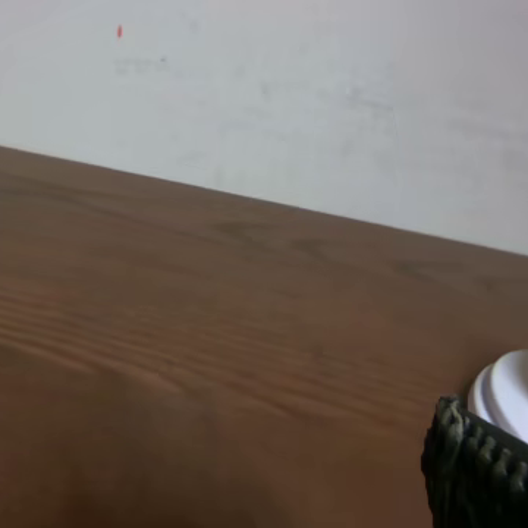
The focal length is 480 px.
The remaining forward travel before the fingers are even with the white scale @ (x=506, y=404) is 0.163 m.
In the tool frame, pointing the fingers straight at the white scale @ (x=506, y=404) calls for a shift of 0.191 m right and 0.142 m down.
